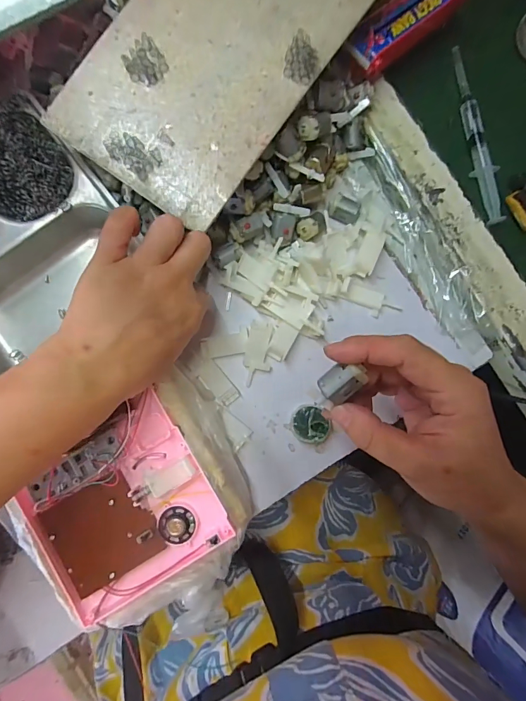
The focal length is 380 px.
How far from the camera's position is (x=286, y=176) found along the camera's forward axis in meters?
0.327

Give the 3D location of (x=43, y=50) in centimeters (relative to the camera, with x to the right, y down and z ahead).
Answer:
(-19.8, -27.1, 34.2)

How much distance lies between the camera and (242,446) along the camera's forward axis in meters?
0.333

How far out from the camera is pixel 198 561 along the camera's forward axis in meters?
0.291

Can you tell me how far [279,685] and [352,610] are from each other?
13.0 cm

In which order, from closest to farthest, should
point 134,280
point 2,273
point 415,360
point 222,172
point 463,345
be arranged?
point 415,360 → point 134,280 → point 222,172 → point 2,273 → point 463,345

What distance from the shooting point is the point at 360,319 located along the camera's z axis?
0.351 metres

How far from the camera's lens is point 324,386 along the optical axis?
21.9 cm

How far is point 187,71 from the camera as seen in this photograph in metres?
0.281

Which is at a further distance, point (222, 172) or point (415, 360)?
point (222, 172)

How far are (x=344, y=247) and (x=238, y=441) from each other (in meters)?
0.200

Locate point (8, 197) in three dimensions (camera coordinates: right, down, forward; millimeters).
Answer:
(-208, -125, 310)

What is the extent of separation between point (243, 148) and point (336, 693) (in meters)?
0.345

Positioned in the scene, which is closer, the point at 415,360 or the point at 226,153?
the point at 415,360

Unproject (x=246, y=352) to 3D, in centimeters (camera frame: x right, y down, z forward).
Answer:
(-1.4, 0.1, 33.4)

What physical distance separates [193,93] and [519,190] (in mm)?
301

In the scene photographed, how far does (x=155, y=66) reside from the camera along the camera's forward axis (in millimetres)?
280

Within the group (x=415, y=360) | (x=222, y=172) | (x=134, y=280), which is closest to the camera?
(x=415, y=360)

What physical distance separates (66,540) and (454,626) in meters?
0.750

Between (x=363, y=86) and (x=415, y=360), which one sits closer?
(x=415, y=360)

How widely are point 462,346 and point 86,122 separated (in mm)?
362

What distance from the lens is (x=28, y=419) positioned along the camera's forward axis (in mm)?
206

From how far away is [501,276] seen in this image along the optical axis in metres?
0.342
